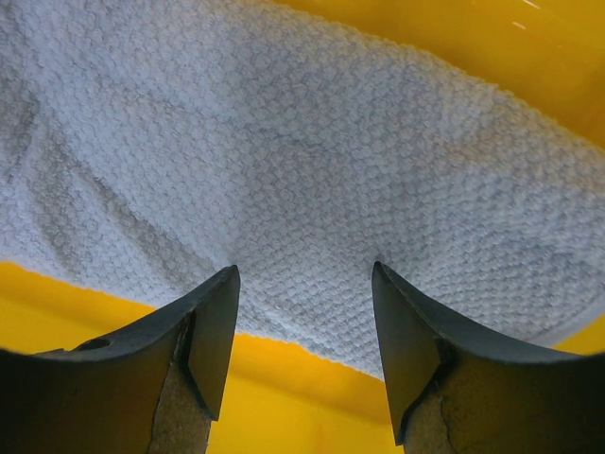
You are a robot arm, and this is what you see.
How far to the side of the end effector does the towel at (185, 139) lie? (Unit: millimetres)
left 41 mm
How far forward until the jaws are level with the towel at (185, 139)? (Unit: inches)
approx. 1.0 in
